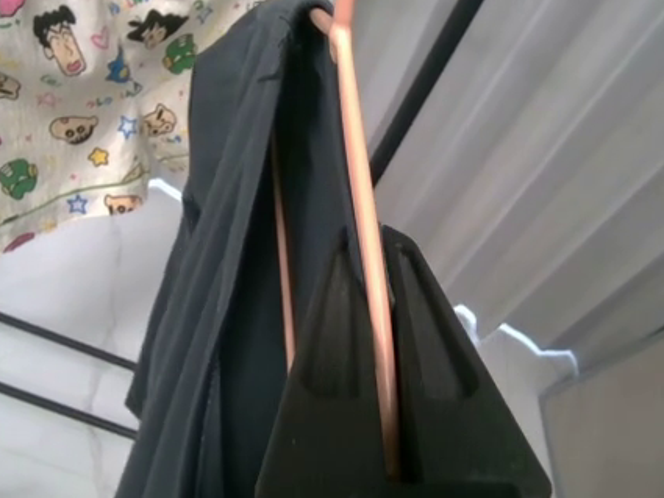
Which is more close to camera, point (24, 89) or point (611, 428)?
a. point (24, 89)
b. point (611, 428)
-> a. point (24, 89)
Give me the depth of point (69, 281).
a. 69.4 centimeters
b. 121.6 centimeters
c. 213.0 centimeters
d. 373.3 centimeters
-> b. 121.6 centimeters
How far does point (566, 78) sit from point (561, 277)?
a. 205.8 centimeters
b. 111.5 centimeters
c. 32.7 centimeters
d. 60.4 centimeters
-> d. 60.4 centimeters
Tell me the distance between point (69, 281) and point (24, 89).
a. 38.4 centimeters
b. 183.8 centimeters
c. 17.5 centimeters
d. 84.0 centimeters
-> d. 84.0 centimeters
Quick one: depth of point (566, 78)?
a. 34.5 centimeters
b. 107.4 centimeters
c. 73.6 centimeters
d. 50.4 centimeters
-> b. 107.4 centimeters
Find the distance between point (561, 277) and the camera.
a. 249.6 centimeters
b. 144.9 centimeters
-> b. 144.9 centimeters
